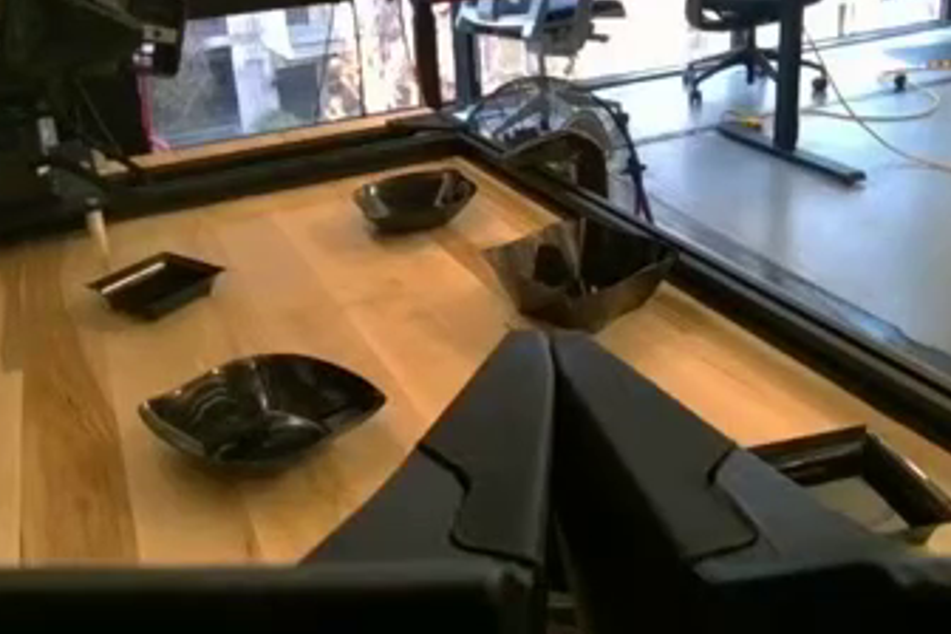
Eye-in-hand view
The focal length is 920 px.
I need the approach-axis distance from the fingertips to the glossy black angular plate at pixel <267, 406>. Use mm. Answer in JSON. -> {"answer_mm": 266}
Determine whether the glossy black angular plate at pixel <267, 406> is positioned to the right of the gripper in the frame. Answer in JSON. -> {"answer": false}
